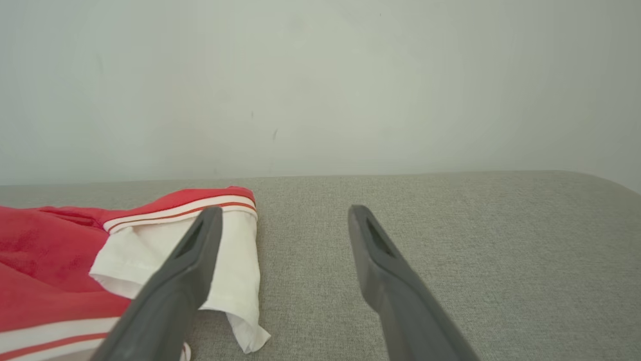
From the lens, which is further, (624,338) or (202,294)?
(624,338)

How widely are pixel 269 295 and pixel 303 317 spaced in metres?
0.030

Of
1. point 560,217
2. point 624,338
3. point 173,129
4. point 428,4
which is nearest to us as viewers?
point 624,338

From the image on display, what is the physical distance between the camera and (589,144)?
49.9 centimetres

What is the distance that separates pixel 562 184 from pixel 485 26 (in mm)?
217

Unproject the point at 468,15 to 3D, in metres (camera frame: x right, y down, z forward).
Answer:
(0.187, -0.210, 0.410)

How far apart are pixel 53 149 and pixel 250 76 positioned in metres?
0.397

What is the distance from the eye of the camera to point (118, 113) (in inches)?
19.08

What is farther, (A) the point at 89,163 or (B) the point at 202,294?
(A) the point at 89,163

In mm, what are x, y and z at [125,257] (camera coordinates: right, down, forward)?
(-107, 42, 163)

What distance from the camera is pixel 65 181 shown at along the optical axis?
0.555m

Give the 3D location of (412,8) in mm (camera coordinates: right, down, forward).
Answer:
(116, -218, 407)

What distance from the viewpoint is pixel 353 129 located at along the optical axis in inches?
19.44

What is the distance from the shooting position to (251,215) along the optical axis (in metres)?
0.244

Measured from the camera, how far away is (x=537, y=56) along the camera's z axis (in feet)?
1.421

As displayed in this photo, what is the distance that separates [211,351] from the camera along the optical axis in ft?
0.610

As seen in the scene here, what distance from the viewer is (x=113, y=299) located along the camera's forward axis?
153 mm

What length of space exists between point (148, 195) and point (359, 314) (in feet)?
0.903

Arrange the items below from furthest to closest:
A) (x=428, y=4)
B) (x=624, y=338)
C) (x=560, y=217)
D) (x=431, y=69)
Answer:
(x=431, y=69) > (x=428, y=4) > (x=560, y=217) > (x=624, y=338)

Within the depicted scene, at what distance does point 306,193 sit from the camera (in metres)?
0.344

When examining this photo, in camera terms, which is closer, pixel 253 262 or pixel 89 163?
pixel 253 262

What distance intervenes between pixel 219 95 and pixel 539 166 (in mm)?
514

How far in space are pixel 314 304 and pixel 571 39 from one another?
47.2 cm
